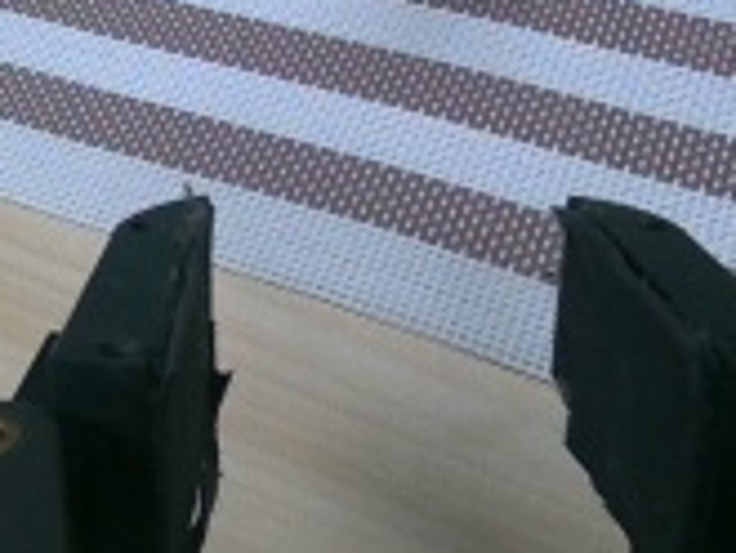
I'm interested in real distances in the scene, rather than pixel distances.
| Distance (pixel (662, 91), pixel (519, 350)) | 2.0 inches |
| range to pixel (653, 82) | 6.4 inches |
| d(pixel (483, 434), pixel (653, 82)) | 2.6 inches |
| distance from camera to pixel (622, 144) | 6.2 inches |
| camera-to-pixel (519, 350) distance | 5.7 inches |
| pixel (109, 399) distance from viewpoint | 2.8 inches |
